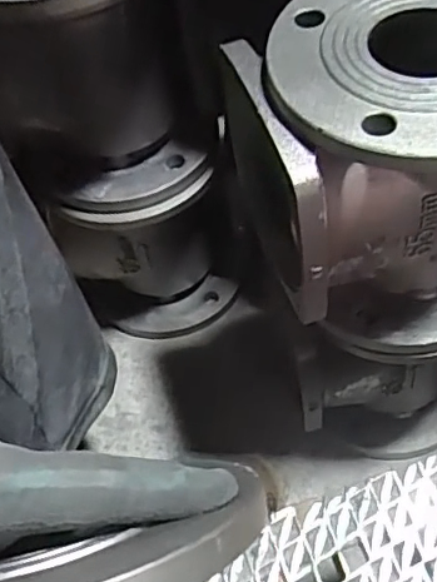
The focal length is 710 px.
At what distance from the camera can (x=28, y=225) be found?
443 mm

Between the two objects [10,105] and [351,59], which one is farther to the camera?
[10,105]

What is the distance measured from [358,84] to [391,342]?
0.19 meters

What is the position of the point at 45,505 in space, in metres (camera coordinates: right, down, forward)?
(-0.053, 0.066, 0.217)

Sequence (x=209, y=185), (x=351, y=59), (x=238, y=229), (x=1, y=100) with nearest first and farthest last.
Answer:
1. (x=351, y=59)
2. (x=1, y=100)
3. (x=209, y=185)
4. (x=238, y=229)

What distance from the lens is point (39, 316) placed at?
0.47 m

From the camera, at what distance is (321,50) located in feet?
1.32

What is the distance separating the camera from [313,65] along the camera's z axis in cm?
39.7

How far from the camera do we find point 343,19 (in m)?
0.42

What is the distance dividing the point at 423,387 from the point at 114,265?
0.33m

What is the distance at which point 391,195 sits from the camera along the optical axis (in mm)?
408

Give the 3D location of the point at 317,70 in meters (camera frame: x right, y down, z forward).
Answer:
(0.054, -0.120, 0.394)

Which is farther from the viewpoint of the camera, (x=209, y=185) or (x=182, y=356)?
(x=182, y=356)

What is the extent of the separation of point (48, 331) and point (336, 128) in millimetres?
234

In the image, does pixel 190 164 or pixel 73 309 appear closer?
pixel 73 309

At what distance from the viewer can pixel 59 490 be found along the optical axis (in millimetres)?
219

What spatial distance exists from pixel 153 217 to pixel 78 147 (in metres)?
0.08

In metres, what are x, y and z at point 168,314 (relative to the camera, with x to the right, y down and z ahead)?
(-0.054, 0.027, 0.781)

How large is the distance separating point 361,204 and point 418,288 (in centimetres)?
11.1

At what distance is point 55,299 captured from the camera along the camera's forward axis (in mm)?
481

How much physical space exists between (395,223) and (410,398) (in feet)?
0.82

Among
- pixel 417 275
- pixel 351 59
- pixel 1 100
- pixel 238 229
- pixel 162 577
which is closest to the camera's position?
pixel 162 577

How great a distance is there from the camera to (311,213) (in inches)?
15.31
